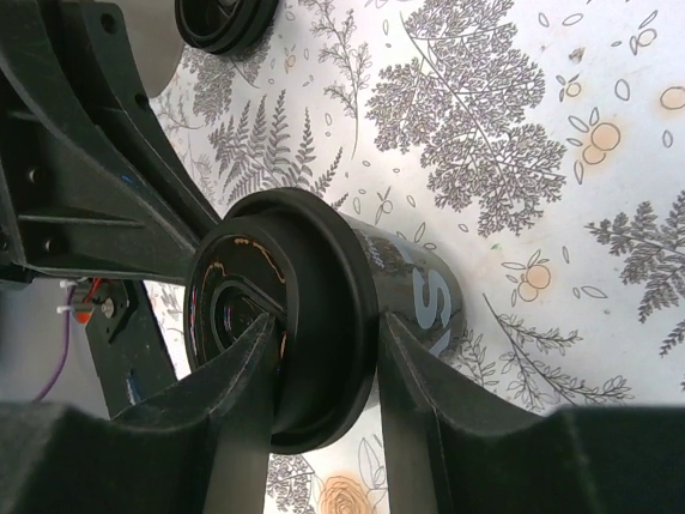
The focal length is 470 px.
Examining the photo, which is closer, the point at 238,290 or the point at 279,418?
the point at 279,418

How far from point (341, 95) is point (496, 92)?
9.7cm

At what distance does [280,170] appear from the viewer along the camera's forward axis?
0.310 meters

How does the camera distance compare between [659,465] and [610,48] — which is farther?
[610,48]

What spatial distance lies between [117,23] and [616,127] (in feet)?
0.670

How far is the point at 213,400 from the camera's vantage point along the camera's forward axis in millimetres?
80

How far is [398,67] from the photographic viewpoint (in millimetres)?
252

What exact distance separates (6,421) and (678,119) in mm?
207

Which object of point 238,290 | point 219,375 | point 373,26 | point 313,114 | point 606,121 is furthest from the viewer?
point 313,114

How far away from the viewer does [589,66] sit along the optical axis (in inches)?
7.46

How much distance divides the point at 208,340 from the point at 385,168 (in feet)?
0.443

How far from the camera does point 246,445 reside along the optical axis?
3.50 inches

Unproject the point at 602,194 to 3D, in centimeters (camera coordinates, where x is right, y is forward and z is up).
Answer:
(10.1, 18.3, 2.4)

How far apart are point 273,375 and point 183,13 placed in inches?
12.49

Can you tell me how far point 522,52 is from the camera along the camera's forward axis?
0.208 metres

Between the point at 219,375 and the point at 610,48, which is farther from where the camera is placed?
the point at 610,48

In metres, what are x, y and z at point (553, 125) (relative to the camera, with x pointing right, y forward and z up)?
(0.088, 0.197, 0.055)

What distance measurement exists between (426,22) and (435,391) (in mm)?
215

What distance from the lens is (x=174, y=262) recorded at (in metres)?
0.181

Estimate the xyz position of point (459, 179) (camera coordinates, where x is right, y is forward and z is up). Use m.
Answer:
(0.055, 0.224, 0.037)

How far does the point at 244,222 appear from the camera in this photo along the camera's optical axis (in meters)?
0.149

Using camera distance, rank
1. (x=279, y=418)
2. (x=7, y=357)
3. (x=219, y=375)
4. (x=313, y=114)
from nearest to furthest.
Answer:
(x=219, y=375) < (x=279, y=418) < (x=313, y=114) < (x=7, y=357)

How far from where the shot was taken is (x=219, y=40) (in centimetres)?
31.6
